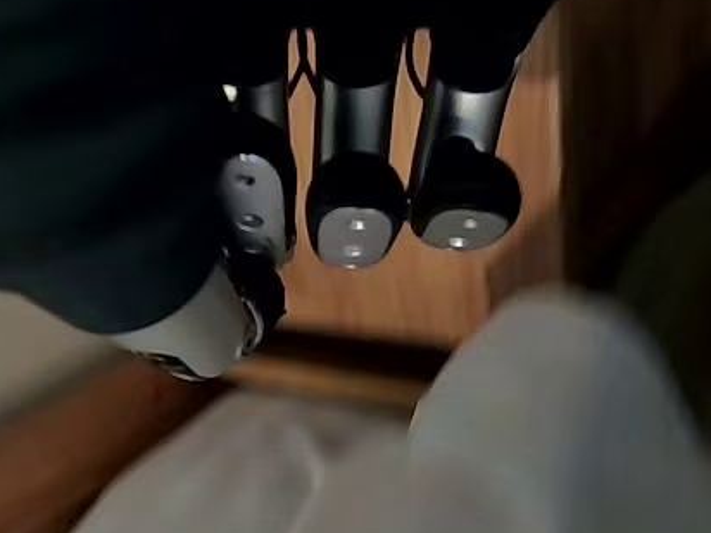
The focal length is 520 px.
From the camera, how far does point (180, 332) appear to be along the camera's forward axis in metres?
0.092

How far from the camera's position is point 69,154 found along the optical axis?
5.4 cm

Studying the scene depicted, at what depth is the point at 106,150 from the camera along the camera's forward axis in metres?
0.056

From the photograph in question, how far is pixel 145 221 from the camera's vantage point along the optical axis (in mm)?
72

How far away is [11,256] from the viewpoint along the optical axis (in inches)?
2.65

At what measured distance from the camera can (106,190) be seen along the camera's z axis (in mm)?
59

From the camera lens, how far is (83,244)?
68 millimetres

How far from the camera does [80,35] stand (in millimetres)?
49

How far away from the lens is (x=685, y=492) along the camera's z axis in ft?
0.531
